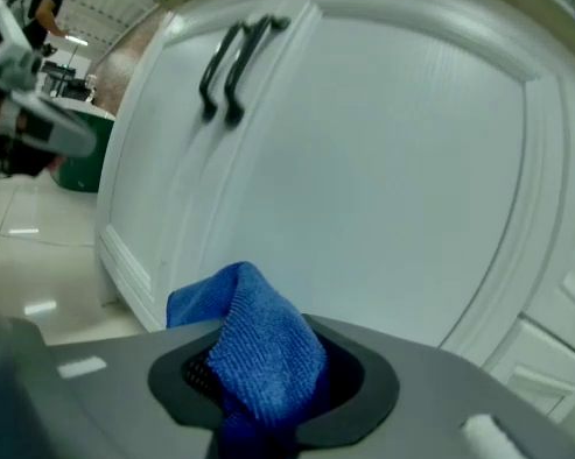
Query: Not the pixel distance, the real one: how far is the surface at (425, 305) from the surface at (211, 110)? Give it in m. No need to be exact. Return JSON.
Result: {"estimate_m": 0.23}
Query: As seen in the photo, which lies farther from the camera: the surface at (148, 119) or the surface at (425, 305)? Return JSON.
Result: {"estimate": "surface at (148, 119)"}
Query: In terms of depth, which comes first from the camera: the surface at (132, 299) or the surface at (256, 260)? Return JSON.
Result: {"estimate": "surface at (256, 260)"}
